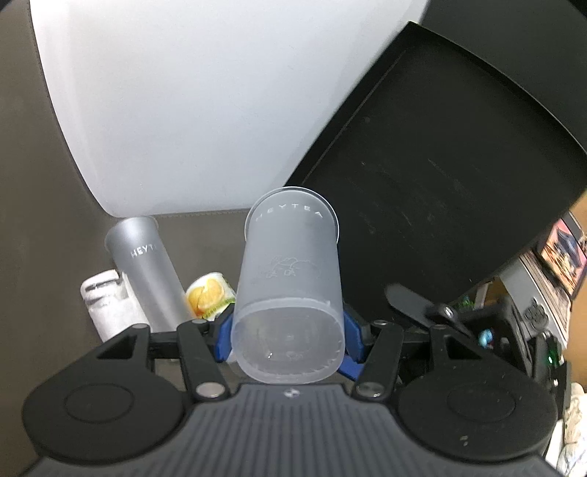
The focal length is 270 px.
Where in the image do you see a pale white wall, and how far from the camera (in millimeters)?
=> (191, 103), 327 millimeters
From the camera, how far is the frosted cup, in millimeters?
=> 115 millimeters
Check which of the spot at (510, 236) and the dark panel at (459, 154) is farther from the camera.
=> The dark panel at (459, 154)
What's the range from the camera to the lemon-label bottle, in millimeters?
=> 318 millimeters
